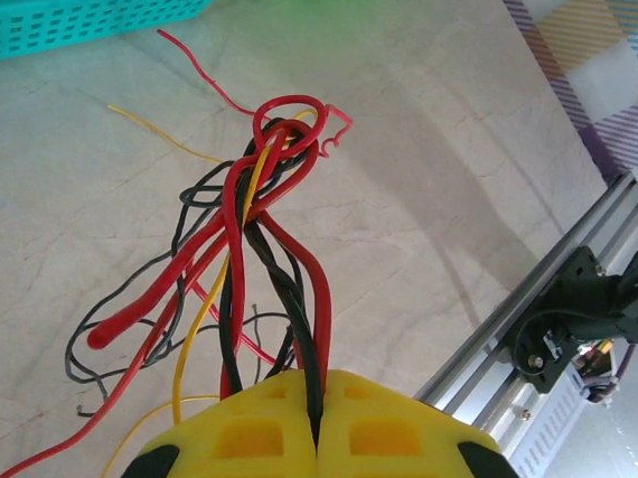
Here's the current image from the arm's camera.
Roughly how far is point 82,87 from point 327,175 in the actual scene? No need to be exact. Approximately 8 inches.
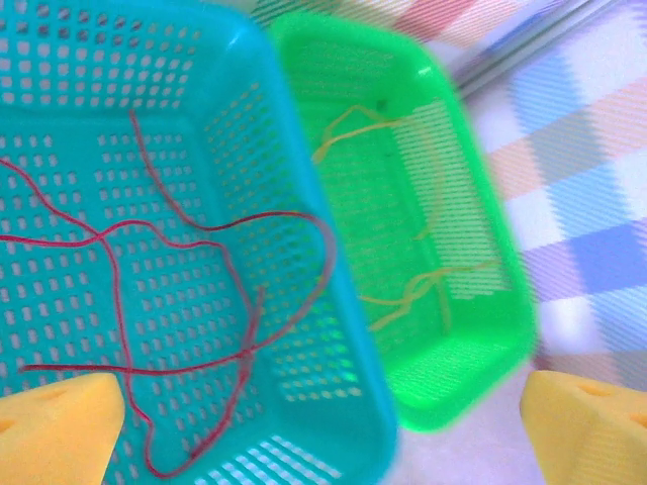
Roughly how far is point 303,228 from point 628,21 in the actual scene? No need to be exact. Approximately 21 inches.
